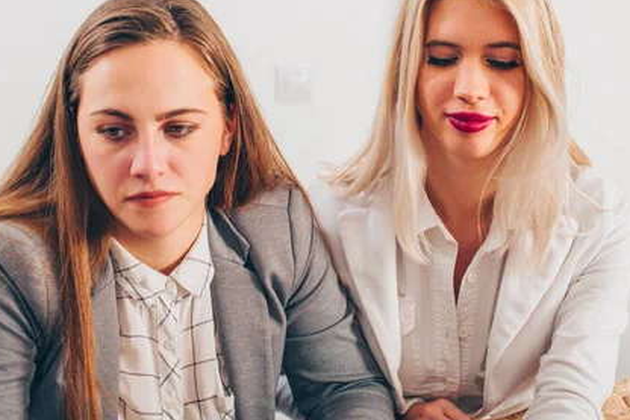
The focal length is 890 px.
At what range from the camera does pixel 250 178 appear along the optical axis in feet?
3.84

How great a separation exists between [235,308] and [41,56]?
3.82 ft

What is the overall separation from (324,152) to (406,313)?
123 centimetres

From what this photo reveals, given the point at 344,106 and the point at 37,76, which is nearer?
the point at 37,76

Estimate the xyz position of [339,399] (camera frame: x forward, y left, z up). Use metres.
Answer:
(1.16, -0.03, -0.24)

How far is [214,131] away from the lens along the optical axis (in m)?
1.05

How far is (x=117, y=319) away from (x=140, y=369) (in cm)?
7

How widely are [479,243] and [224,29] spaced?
1.16 metres

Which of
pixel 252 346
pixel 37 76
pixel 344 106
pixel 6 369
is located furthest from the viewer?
pixel 344 106

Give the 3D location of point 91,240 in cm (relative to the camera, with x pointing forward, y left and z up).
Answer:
(104, 26, -4)

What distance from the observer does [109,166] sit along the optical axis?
979 mm

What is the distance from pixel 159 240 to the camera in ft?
3.54

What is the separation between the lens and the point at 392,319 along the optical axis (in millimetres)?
1214

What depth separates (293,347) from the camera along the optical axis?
118 cm

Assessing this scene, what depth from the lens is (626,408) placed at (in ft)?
4.24

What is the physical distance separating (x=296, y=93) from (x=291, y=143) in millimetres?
135

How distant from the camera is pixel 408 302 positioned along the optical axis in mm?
1265

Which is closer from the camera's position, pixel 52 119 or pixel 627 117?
pixel 52 119

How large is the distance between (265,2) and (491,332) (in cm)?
131

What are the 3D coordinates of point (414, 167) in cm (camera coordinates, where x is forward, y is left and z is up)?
(124, -14, 6)

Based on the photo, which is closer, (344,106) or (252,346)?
(252,346)

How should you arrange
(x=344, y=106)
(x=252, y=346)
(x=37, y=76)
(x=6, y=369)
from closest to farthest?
(x=6, y=369)
(x=252, y=346)
(x=37, y=76)
(x=344, y=106)

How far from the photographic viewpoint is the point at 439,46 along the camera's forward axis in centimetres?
118
